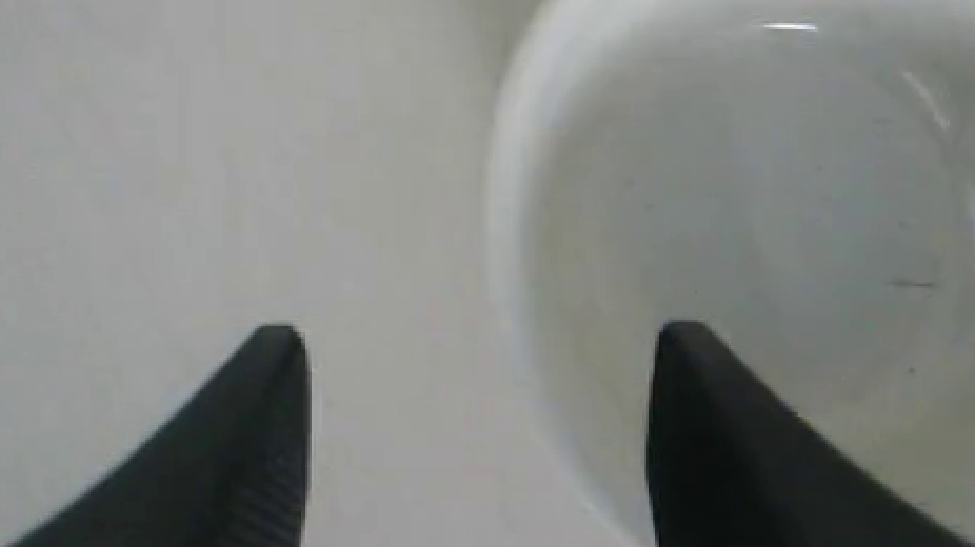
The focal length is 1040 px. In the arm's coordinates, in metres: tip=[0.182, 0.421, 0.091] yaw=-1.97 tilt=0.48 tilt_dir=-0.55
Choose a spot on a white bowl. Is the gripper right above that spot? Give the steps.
White bowl: at (832, 207)
Going straight down, the gripper lands at: (447, 338)
Offset right in the picture ≈ 0.077 m
Offset up in the picture ≈ 0.027 m
Picture right, in the arm's axes = (cos(yaw), sin(yaw)) = (cos(-1.97), sin(-1.97)) = (-0.389, -0.921)
Picture up, in the arm's axes = (-sin(yaw), cos(yaw)) = (0.921, -0.389)
Move = offset right × picture right + offset up × picture up = 0.077 × (-0.389, -0.921) + 0.027 × (0.921, -0.389) = (-0.005, -0.081) m
New position = tip + move = (0.182, 0.421) + (-0.005, -0.081) = (0.177, 0.340) m
Distance to move = √((-0.005)² + (-0.081)²) = 0.081 m
Lined up (within 0.02 m)? 0.081 ≥ 0.02, so no
